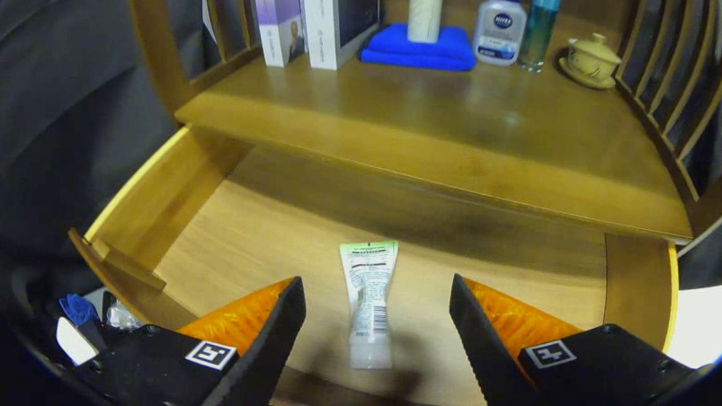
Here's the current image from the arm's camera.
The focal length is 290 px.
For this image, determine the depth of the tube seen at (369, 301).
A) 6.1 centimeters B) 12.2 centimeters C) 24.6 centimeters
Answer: C
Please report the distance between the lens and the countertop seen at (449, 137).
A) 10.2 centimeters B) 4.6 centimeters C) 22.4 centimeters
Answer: C
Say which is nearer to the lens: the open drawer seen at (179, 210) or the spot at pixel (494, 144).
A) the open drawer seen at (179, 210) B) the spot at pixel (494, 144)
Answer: B
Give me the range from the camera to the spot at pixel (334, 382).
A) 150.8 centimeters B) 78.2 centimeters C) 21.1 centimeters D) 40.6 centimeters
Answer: C
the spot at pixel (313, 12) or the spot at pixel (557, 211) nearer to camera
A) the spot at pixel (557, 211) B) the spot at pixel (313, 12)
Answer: A
